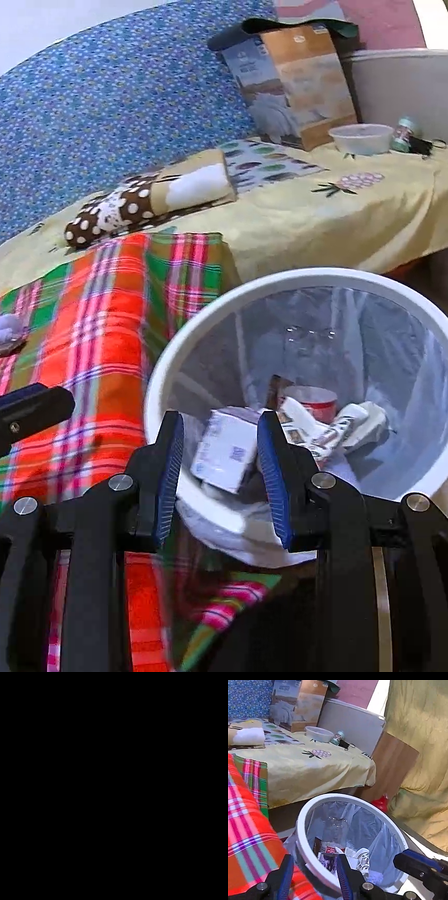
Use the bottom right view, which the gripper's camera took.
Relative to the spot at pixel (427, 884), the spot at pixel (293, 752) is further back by 61 centimetres.
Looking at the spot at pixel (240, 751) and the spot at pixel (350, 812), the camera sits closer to the spot at pixel (350, 812).
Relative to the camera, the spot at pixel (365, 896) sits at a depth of 6 centimetres.
